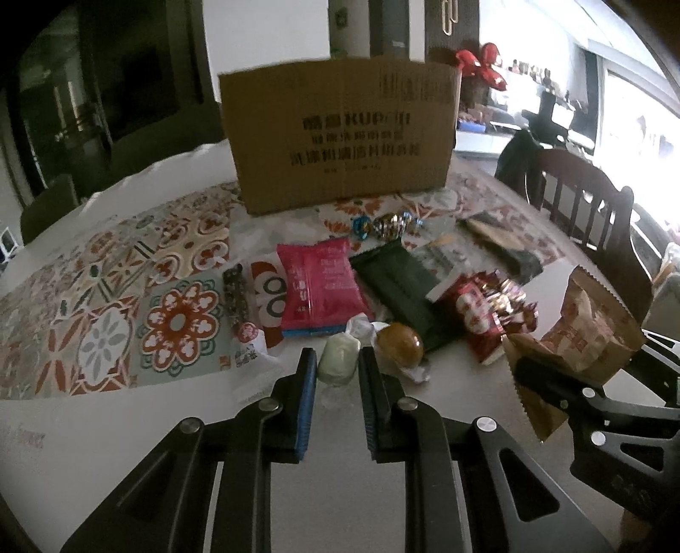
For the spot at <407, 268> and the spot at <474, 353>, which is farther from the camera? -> The spot at <407, 268>.
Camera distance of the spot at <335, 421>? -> ~127 mm.
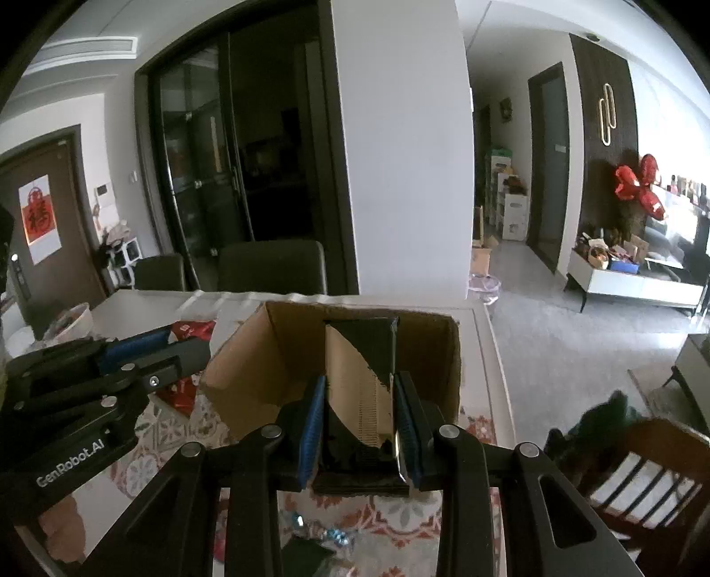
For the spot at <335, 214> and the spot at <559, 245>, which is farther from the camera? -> The spot at <559, 245>.
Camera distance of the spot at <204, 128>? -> ~1269 mm.
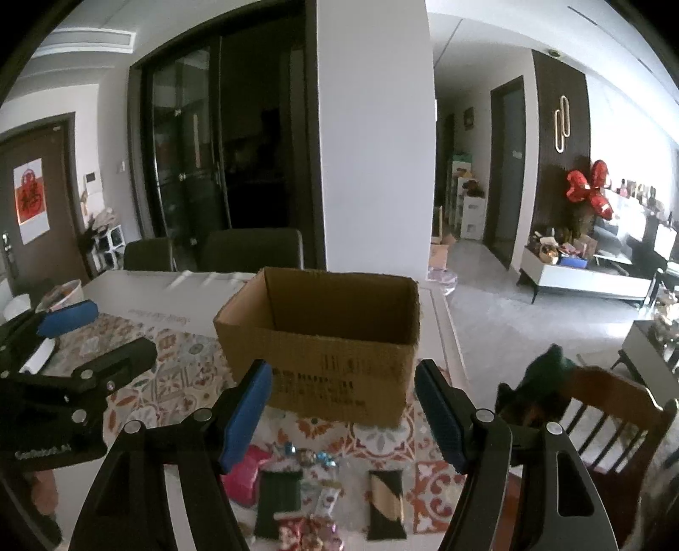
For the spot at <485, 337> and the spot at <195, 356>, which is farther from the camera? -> The spot at <485, 337>.
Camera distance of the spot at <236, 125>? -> ~1332 mm.
